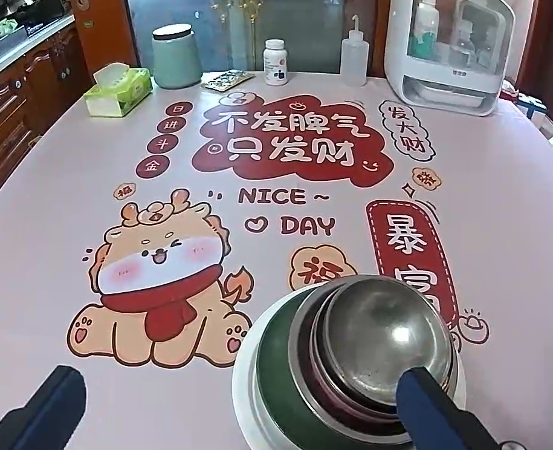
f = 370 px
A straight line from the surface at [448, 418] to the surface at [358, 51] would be 810 mm long.
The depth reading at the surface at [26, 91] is 1442 mm.
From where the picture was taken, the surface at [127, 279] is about 417 mm away.
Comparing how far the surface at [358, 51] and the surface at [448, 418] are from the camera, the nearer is the surface at [448, 418].
